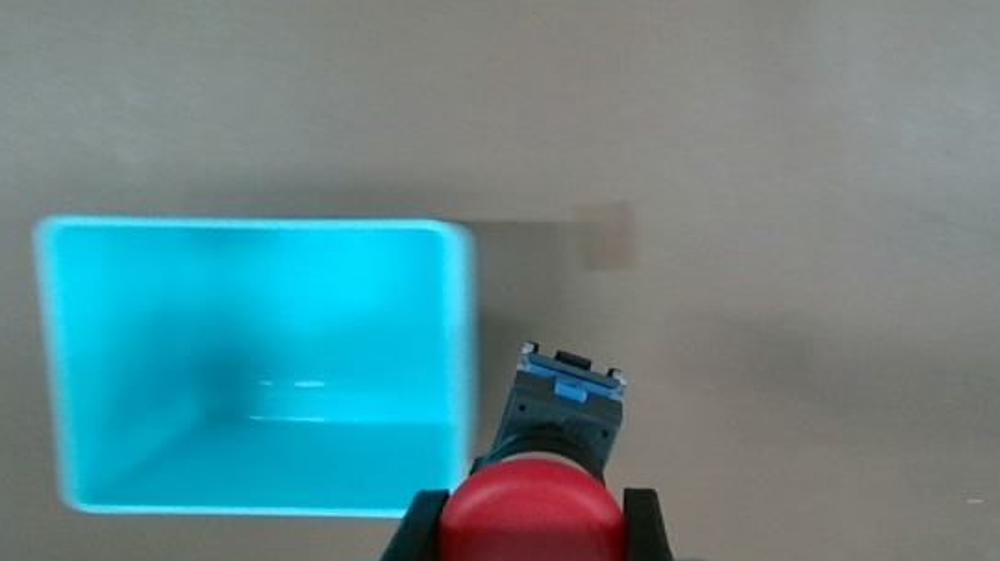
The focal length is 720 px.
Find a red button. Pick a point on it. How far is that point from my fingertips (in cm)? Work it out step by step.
Where the fingertips would meet: pixel (536, 531), depth ≈ 16.4 cm
Red button: pixel (532, 530), depth ≈ 13.8 cm
Forward = object depth - fingertip depth = 13.8 - 16.4 = -2.6 cm
Right of the fingertips ≈ 0.1 cm
Down from the fingertips ≈ -1.0 cm
Total distance = sqrt(forward^2 + right^2 + down^2) = sqrt((-2.6)^2 + 0.1^2 + (-1.0)^2) = 2.8 cm
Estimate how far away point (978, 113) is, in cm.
30.4
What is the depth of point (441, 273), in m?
0.315
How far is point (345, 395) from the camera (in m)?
0.325
